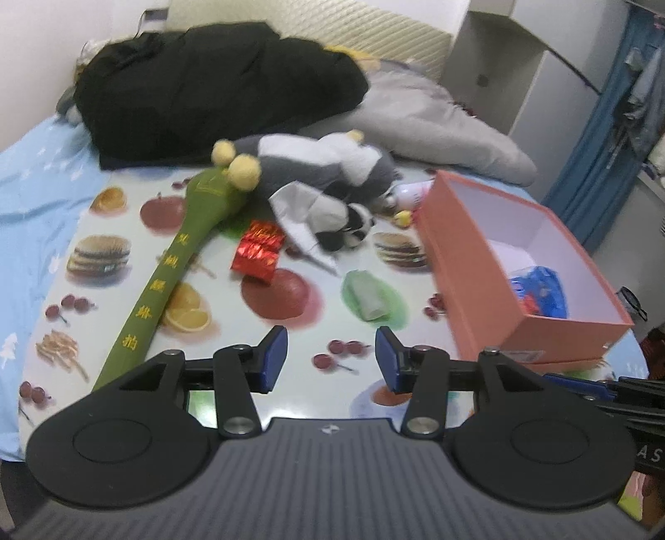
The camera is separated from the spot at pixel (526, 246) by 63.1 centimetres.
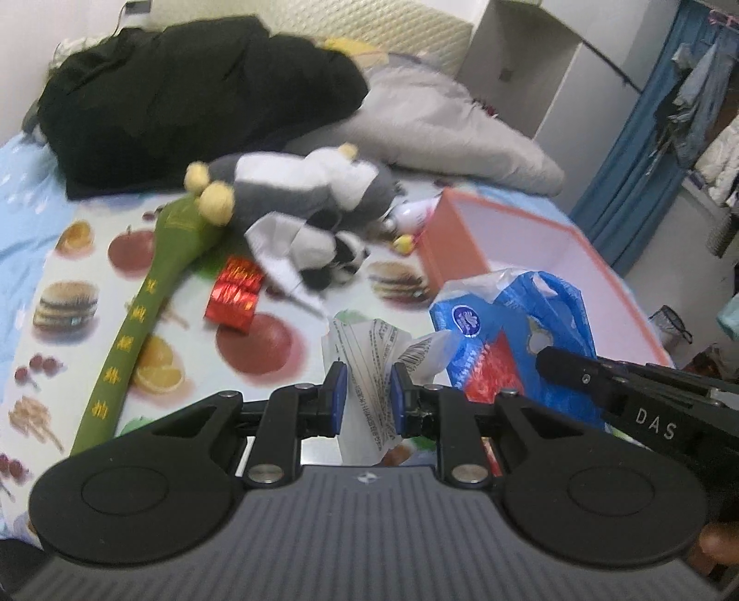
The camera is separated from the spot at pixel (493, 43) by 164.9 centimetres.
